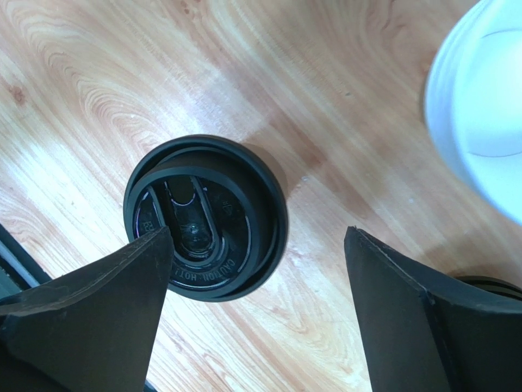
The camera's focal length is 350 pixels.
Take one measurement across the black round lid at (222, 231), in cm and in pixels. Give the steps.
Physical span ≈ 8.7 cm
Endpoints: (154, 150), (263, 281)
Span in the image = sqrt((263 - 154)^2 + (281 - 150)^2) = 170 px
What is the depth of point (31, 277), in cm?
34.8
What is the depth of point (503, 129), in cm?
17.8
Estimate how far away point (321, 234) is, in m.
0.263
